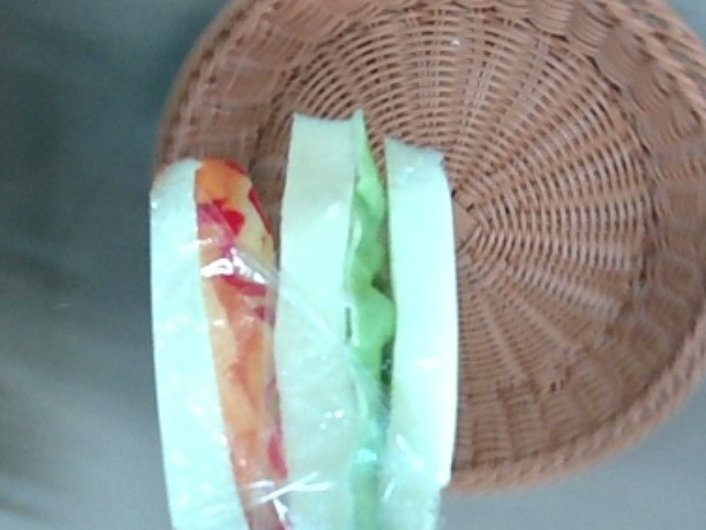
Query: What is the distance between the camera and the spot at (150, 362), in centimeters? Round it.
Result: 49 centimeters
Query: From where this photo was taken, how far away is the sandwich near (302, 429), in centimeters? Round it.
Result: 11 centimeters
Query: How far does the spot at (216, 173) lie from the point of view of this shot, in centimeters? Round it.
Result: 13 centimeters
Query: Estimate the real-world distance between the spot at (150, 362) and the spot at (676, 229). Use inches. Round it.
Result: 13 inches
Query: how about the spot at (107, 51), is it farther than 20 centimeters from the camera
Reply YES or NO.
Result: YES
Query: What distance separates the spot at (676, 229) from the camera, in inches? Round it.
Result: 14 inches
